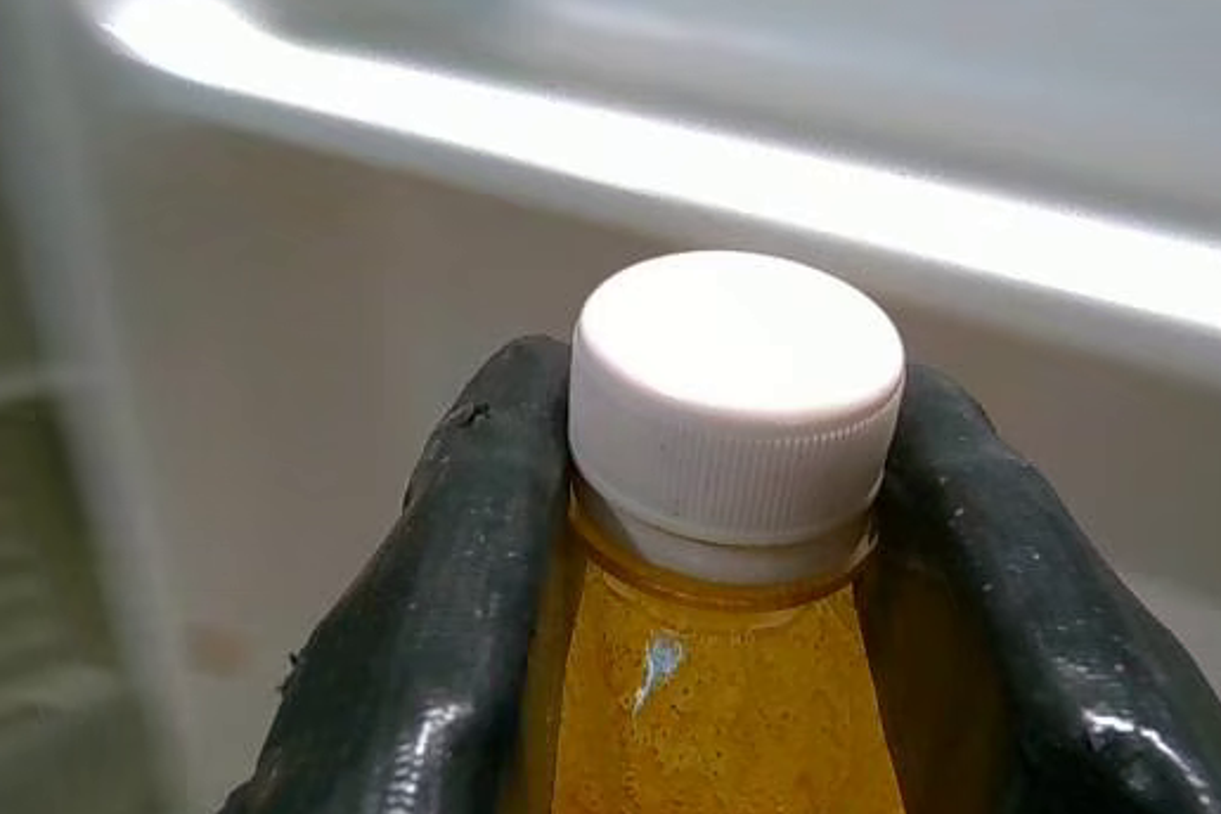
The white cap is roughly 2.5 centimeters across.
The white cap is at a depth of 7.3 centimeters.
